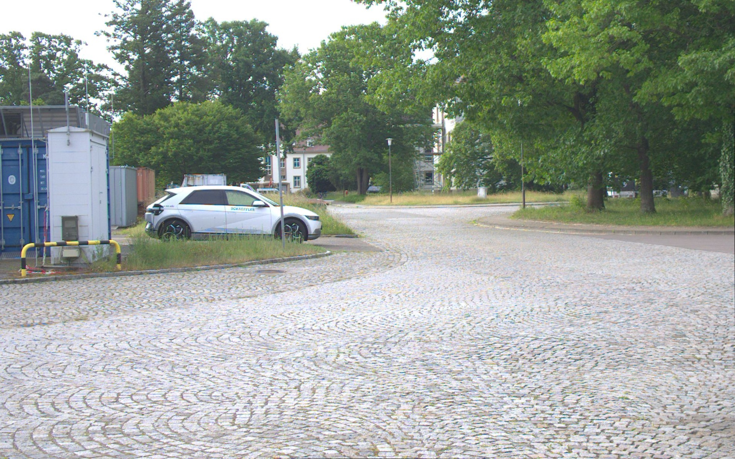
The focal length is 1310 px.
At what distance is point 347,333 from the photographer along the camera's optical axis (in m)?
13.7

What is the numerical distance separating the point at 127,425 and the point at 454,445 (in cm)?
219

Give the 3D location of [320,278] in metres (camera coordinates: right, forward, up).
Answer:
(-0.81, 24.25, -0.98)

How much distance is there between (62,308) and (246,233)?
14931mm

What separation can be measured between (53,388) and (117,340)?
3296 mm

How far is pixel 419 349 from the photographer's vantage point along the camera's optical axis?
1251 centimetres

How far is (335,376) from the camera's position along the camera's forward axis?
10.7m

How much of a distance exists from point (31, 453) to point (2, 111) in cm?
2253

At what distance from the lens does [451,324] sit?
47.0ft

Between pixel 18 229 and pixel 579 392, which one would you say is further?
pixel 18 229

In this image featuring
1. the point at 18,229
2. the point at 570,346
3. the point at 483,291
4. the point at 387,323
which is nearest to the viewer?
the point at 570,346

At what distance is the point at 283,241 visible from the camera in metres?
29.1

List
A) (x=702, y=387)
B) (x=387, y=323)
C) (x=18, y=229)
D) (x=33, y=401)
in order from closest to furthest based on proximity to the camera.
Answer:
(x=33, y=401) → (x=702, y=387) → (x=387, y=323) → (x=18, y=229)

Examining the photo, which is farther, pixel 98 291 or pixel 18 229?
pixel 18 229

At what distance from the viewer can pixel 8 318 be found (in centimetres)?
1777

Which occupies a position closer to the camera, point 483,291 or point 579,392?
point 579,392

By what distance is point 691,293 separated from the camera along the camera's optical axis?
17.8 meters

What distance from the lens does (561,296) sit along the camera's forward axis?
17772mm

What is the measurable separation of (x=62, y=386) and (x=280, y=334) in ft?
12.0

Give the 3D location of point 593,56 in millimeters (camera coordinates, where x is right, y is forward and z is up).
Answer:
(6790, 39057, 4998)

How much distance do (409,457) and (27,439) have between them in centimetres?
243

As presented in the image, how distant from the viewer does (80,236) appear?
81.6ft

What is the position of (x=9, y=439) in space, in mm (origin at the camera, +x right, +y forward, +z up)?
(-2238, 8258, -1344)
